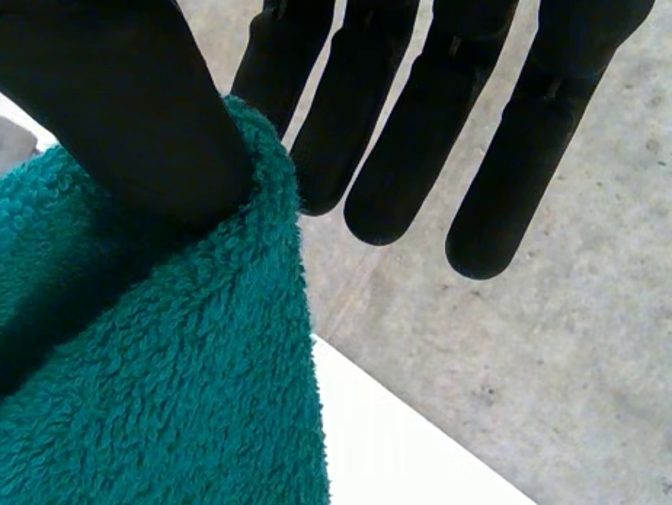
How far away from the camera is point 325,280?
781 millimetres

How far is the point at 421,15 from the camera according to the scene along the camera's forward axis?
0.727 metres

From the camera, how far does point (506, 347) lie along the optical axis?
68.3cm

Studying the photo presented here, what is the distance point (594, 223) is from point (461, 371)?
0.229 metres

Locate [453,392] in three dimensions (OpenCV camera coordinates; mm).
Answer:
(143, 172, 711)

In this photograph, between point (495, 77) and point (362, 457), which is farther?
point (495, 77)

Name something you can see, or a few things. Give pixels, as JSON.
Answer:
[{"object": "green towel", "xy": [95, 441]}]

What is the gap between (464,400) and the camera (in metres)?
0.705

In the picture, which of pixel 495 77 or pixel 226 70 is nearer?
pixel 495 77

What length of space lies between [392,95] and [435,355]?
1.103 feet

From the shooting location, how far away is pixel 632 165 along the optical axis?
62.7cm

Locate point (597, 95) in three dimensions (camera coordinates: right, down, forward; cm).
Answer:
(28.5, -17.2, 64.1)

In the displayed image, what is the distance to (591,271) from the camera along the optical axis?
2.116 ft

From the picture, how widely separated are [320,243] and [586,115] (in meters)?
0.356

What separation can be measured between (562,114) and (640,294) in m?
0.581

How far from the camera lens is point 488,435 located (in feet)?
2.275

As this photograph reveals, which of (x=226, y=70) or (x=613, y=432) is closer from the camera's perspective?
(x=613, y=432)

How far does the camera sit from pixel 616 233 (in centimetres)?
63.4
